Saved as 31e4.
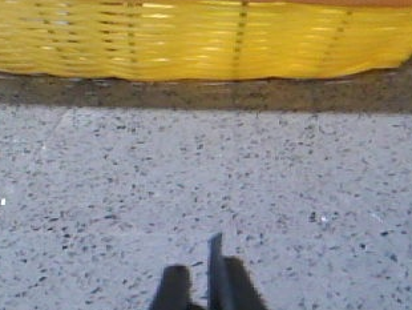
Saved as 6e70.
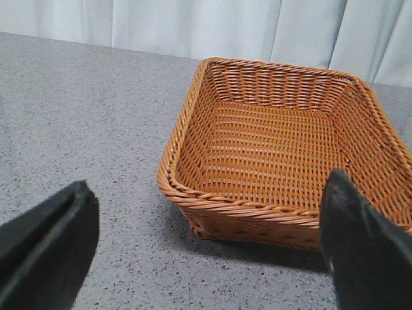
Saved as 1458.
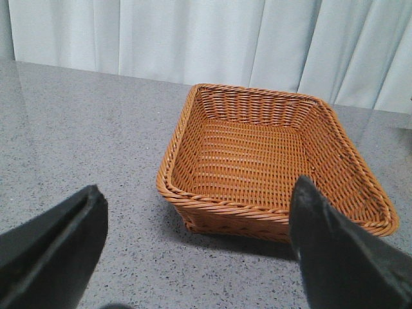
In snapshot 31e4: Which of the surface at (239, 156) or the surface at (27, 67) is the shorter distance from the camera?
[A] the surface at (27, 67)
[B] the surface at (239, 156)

[B] the surface at (239, 156)

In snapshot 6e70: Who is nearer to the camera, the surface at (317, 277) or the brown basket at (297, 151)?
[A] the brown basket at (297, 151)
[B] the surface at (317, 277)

[B] the surface at (317, 277)

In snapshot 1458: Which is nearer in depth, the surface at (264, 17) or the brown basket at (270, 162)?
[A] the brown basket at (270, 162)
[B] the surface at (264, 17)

[A] the brown basket at (270, 162)

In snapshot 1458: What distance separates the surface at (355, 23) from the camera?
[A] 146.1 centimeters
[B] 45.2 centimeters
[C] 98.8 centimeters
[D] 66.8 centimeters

[D] 66.8 centimeters

